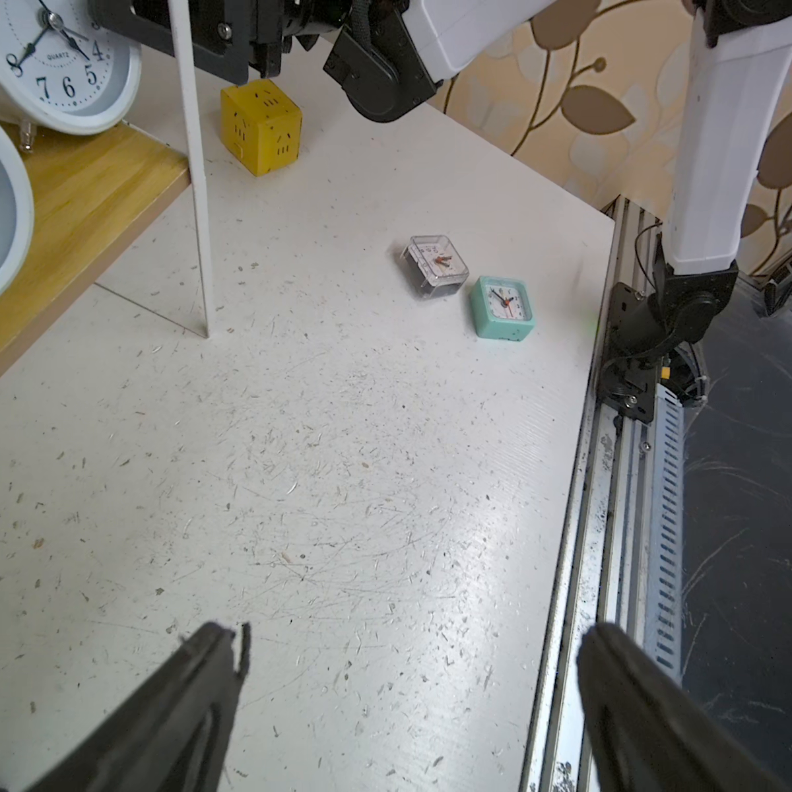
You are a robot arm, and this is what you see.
Query: please estimate depth for the mint-green clock located at column 502, row 311
In cm, please. Number only.
Result: 47.5
Query: how wide is the yellow cube located at column 261, row 125, more than 5 cm? (yes/no)
Result: Yes.
Query: Can I get the width of the mint-green clock located at column 502, row 311 in cm? Number only.
Result: 6.9
